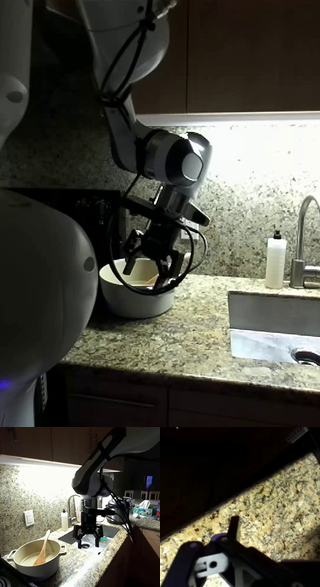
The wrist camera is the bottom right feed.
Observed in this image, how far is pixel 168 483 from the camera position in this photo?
1.162 m

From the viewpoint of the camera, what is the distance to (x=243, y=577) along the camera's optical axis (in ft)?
0.328

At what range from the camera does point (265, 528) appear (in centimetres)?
33.9

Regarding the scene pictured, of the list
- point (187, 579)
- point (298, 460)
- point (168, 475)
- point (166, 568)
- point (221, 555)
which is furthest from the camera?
point (168, 475)

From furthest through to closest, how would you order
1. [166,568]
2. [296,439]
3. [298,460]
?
1. [296,439]
2. [298,460]
3. [166,568]

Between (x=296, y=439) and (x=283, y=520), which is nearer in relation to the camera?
(x=283, y=520)

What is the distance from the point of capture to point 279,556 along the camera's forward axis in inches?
13.43

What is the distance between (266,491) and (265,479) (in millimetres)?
24

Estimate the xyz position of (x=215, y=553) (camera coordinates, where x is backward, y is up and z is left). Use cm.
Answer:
(-11.3, -3.0, 1.6)

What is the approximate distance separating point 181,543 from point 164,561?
41mm

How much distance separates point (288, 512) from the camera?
342mm

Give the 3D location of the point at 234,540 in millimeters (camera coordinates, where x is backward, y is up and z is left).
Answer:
(-116, -22, 4)

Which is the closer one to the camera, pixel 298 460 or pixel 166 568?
pixel 166 568

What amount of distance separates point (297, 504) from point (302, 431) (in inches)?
5.90

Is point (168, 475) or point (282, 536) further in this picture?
point (168, 475)

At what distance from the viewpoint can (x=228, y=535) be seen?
12.4 cm

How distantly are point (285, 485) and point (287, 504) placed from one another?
3.7cm

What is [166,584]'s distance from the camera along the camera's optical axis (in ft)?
0.270

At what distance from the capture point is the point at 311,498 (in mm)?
344

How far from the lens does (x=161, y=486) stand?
1.157 meters

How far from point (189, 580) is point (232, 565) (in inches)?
1.08

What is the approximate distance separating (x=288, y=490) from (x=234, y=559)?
0.273 metres

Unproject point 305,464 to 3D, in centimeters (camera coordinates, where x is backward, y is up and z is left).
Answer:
(-34.4, 8.8, -13.5)
